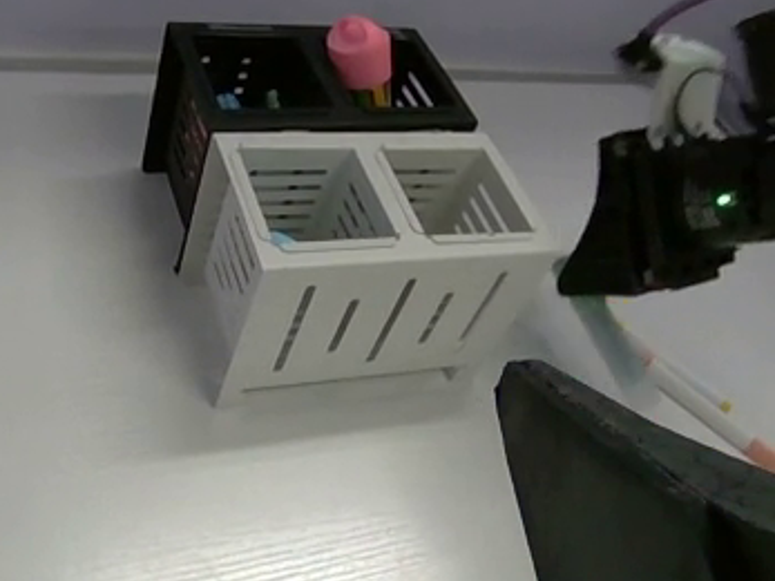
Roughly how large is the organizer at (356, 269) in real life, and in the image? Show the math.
True span ≈ 23.1 cm
Edge pixels: (184, 273), (546, 228)
Span in pixels = √((546 - 184)² + (273 - 228)²) = 365 px
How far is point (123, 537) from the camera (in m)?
0.466
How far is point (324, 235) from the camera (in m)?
0.559
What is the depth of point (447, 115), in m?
0.566
